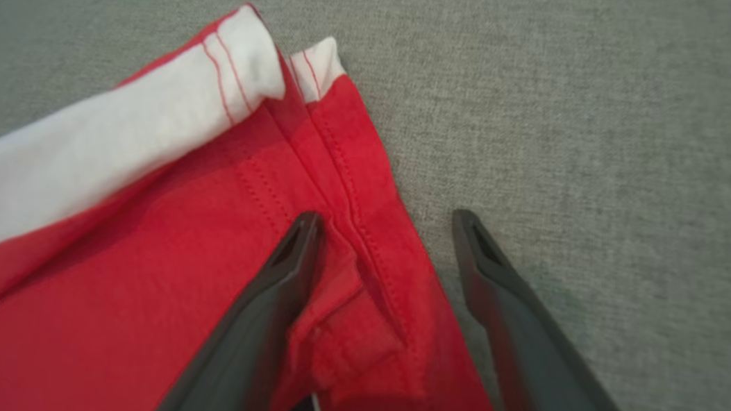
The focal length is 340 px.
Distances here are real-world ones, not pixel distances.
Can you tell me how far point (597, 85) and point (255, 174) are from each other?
4.62 inches

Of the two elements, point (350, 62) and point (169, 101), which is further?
point (350, 62)

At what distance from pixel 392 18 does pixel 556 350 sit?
13.0 cm

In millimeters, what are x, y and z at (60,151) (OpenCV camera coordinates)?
(-89, -16, 98)

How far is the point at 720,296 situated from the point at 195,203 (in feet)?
0.495

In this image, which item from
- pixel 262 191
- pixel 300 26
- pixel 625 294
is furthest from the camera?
pixel 300 26

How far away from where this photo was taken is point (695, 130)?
0.321ft

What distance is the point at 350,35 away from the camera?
13.7 centimetres

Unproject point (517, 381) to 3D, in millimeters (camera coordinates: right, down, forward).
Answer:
(29, 33, 64)

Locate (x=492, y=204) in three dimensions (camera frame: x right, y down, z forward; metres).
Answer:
(0.038, 0.000, 0.101)

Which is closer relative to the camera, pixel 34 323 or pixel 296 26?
pixel 34 323

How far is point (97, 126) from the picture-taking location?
97mm

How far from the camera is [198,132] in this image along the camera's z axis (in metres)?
0.097

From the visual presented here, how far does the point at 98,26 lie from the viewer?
0.168 metres

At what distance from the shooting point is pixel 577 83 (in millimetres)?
111

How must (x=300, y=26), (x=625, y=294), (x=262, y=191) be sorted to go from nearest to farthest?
(x=625, y=294) < (x=262, y=191) < (x=300, y=26)

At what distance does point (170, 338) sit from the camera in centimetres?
9.8

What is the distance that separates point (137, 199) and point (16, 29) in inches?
6.54

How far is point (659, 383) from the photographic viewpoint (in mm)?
78

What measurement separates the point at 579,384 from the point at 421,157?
0.239ft

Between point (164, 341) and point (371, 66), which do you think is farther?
point (371, 66)

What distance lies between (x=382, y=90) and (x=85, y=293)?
0.118 meters

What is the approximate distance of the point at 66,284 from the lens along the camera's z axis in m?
0.110
